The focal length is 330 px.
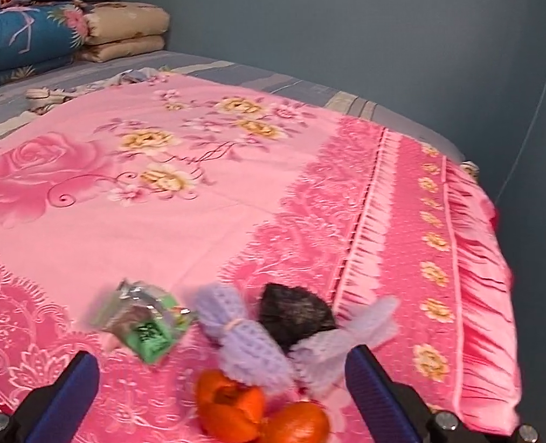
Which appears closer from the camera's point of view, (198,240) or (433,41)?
(198,240)

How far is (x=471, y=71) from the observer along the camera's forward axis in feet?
4.186

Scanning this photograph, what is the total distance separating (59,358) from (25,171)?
0.390m

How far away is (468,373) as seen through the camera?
0.323m

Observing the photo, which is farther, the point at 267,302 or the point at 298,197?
the point at 298,197

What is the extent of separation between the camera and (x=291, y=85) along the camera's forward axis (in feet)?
4.667

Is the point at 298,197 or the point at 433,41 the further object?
the point at 433,41

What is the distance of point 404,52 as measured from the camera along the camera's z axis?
138.6 cm

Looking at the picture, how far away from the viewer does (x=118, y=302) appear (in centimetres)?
25.7

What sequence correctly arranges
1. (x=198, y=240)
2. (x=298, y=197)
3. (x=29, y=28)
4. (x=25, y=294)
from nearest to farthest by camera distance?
1. (x=25, y=294)
2. (x=198, y=240)
3. (x=298, y=197)
4. (x=29, y=28)

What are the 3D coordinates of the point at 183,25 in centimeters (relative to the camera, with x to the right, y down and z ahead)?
(-48.7, -122.3, 172.2)

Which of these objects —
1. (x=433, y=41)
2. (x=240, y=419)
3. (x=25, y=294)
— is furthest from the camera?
(x=433, y=41)

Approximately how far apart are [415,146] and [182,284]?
2.535 ft

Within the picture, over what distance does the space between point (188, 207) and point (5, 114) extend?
70.8 centimetres

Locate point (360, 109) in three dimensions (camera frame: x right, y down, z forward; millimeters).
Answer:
(381, -480, 1323)

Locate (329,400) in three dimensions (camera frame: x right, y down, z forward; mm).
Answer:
(56, 159, 267)

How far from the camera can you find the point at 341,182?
0.597 metres

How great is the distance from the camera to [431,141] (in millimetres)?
1231

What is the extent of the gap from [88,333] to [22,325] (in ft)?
0.237

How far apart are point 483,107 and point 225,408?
67.54 inches

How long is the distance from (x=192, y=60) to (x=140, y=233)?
1.509m

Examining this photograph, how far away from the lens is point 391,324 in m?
0.342

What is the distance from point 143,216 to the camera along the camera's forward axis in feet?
1.409
